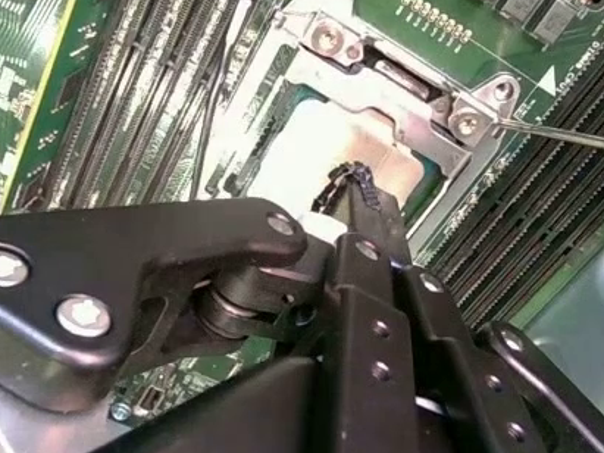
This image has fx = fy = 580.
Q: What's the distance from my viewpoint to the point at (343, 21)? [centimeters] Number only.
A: 15.9
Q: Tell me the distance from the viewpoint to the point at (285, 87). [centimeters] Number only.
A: 16.6
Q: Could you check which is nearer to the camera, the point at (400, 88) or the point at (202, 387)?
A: point at (400, 88)
